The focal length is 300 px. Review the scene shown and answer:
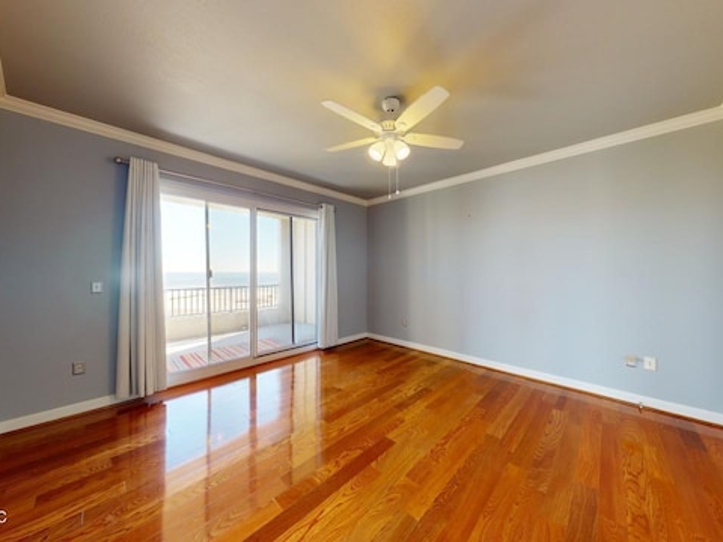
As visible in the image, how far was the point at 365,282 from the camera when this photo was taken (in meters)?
5.42

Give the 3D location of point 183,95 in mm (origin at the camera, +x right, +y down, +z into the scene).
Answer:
(-1301, -1300, 2331)

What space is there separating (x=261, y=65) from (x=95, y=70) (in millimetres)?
1092

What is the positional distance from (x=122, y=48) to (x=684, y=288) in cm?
446

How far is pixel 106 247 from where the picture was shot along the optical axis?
114 inches

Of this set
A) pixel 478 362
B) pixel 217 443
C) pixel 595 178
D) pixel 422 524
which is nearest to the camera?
pixel 422 524

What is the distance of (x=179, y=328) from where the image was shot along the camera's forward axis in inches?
179

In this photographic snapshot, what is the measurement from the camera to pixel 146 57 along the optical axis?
6.34 feet

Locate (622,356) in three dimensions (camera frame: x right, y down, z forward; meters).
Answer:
(2.52, 0.81, 2.78)

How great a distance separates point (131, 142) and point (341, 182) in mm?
2388

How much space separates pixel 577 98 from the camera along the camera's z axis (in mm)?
2218

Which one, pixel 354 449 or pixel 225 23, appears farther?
pixel 354 449

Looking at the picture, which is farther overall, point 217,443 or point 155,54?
point 217,443

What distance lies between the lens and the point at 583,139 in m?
2.86

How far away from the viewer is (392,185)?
455cm

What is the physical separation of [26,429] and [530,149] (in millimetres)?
5104

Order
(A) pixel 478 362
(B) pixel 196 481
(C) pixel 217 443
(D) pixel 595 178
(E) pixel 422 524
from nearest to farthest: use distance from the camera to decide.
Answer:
(E) pixel 422 524
(B) pixel 196 481
(C) pixel 217 443
(D) pixel 595 178
(A) pixel 478 362

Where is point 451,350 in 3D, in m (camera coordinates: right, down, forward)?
(1.29, 1.11, 4.21)

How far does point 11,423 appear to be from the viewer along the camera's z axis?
248cm

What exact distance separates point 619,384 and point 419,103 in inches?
124

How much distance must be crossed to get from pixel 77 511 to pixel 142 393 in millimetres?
1423

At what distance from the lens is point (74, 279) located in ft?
9.03

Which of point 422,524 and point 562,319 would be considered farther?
point 562,319
